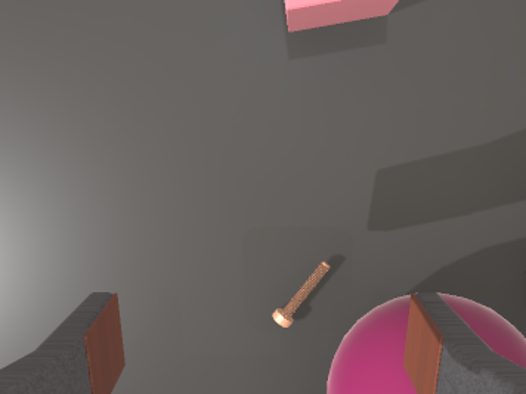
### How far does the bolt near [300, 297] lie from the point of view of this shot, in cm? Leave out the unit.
18.0

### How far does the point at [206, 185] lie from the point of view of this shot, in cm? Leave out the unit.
17.6

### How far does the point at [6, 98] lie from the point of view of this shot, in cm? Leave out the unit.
17.1

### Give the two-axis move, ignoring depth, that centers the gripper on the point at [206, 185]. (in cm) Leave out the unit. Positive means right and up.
(-2.1, +2.4)

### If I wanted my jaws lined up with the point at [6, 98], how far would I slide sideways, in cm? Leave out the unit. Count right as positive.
-8.9

